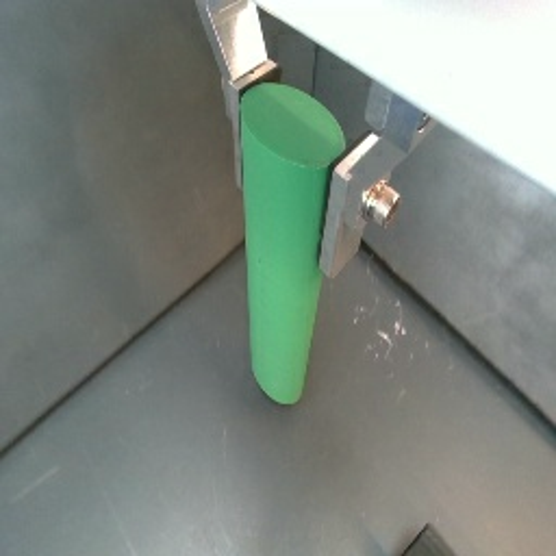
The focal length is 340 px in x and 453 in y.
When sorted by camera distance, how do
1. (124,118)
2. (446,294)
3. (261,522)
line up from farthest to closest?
(446,294) > (124,118) > (261,522)

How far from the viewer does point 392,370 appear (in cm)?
26.6

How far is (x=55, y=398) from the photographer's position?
236mm

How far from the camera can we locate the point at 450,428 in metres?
0.248

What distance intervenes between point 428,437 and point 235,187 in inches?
8.42

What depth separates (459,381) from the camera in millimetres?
264

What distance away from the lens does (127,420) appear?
0.242m

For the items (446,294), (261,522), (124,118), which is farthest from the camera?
(446,294)

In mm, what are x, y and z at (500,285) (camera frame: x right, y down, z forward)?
(175, 3, 257)

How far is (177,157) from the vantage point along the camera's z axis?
0.270m

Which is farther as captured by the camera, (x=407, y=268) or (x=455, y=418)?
(x=407, y=268)

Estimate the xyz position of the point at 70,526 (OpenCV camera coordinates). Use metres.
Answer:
(-0.126, 0.116, 0.212)

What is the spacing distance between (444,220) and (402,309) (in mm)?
64

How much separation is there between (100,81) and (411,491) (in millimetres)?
302

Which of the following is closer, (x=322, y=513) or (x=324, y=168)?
(x=324, y=168)

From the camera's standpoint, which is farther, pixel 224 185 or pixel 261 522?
pixel 224 185

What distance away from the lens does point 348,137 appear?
31.8cm

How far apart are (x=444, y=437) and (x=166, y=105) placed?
280 millimetres

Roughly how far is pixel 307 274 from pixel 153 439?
0.500ft

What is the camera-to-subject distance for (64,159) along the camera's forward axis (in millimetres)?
229

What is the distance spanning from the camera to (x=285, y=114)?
134 millimetres

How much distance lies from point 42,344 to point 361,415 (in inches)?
8.94

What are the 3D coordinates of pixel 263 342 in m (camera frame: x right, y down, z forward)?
(-0.004, 0.026, 0.189)
